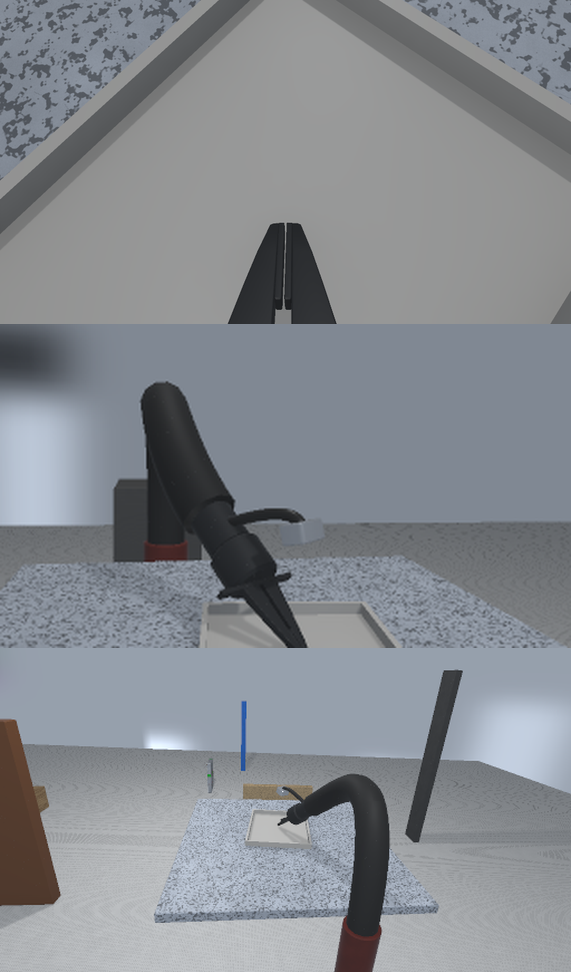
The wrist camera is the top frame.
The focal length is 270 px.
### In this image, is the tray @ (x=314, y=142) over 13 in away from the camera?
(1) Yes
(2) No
2

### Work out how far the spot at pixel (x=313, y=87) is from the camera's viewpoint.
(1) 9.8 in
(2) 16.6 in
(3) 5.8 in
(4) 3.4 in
3

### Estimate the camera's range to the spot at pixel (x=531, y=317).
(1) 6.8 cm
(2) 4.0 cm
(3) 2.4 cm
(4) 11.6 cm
4

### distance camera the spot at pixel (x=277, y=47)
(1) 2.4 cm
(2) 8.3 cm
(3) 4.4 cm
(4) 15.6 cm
4

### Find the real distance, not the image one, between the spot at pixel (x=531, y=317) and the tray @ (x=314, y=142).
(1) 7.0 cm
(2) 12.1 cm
2

